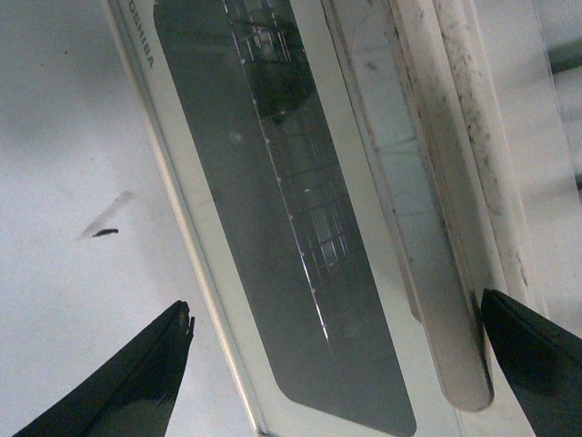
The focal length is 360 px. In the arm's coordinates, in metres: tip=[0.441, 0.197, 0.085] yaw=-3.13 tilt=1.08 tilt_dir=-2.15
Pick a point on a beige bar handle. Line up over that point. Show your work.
Beige bar handle: pixel (427, 247)
Going straight down, the gripper lands at: (97, 315)
Error right in the image ≈ 0.007 m
Error up in the image ≈ 0.014 m
Image right, in the arm's axes = (cos(yaw), sin(yaw)) = (cos(-3.13), sin(-3.13)) = (-1.000, -0.012)
Image up, in the arm's axes = (-sin(yaw), cos(yaw)) = (0.012, -1.000)
Move = error right · image right + error up · image up = 0.007 · (-1.000, -0.012) + 0.014 · (0.012, -1.000) = (-0.007, -0.014) m
Goal = tip + move = (0.441, 0.197) + (-0.007, -0.014) = (0.434, 0.183) m
Distance to move = √((-0.007)² + (-0.014)²) = 0.016 m
Lined up to begin with (within 0.02 m)? 0.016 < 0.02, so yes
